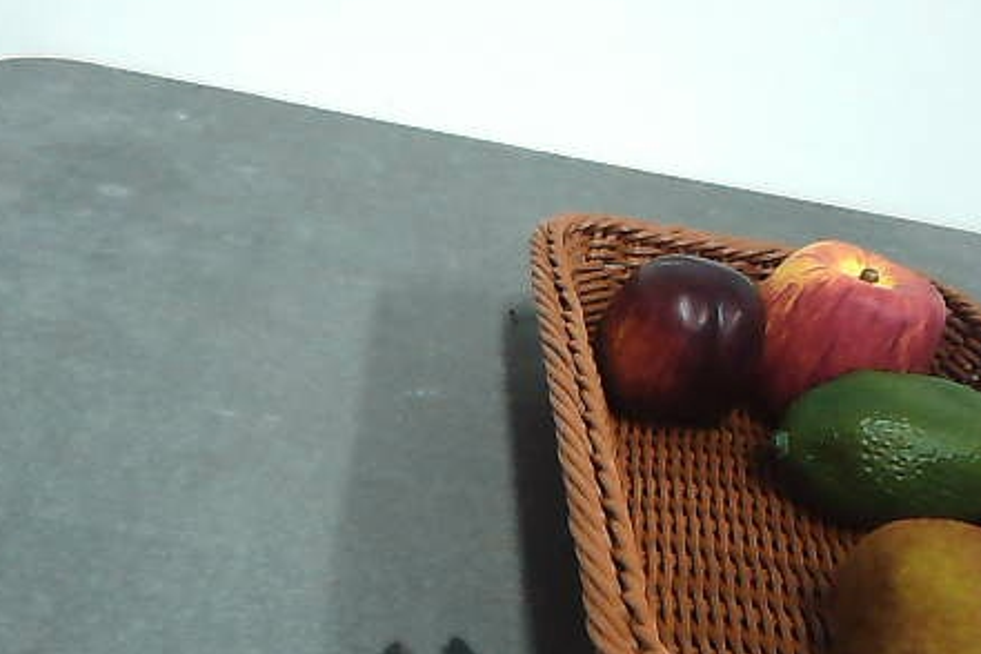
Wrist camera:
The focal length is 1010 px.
- the dark purple fruit at [677, 334] breadth: 6cm.
- Distance (the green fruit at [897, 446], the red apple at [846, 314]): 6cm.
- proximity winner the golden oval fruit vs the red apple: The golden oval fruit.
